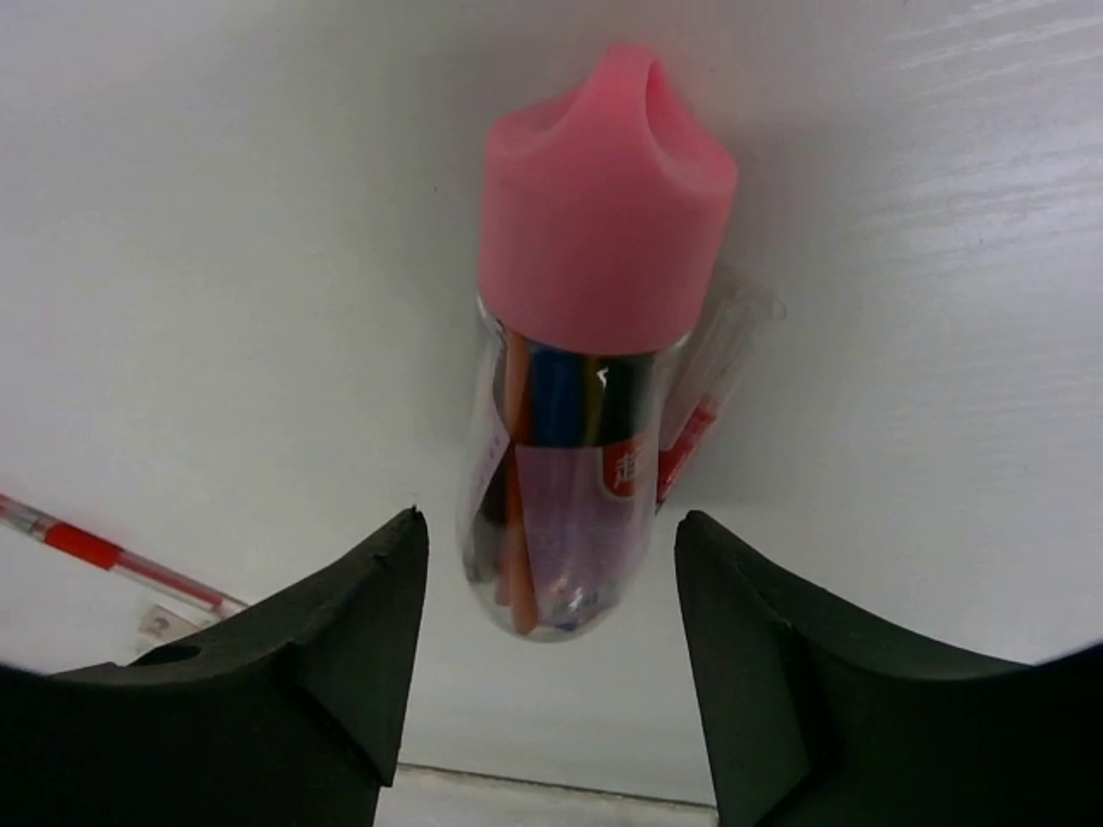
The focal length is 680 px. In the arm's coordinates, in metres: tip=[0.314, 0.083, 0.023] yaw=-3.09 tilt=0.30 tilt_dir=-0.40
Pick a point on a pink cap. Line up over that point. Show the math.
Pink cap: pixel (607, 188)
Where the gripper would land: (551, 520)
Error right in the picture ≈ 0.009 m
Error up in the picture ≈ 0.076 m
Picture right, in the arm's axes = (cos(yaw), sin(yaw)) = (cos(-3.09), sin(-3.09)) = (-0.999, -0.052)
Picture up, in the arm's axes = (-sin(yaw), cos(yaw)) = (0.052, -0.999)
Move = error right * picture right + error up * picture up = 0.009 * (-0.999, -0.052) + 0.076 * (0.052, -0.999) = (-0.005, -0.076) m
Goal = tip + move = (0.314, 0.083) + (-0.005, -0.076) = (0.309, 0.007) m
Length of the move = sqrt((-0.005)^2 + (-0.076)^2) = 0.076 m
Lined up before the move (within 0.02 m)? 0.076 >= 0.02, so no
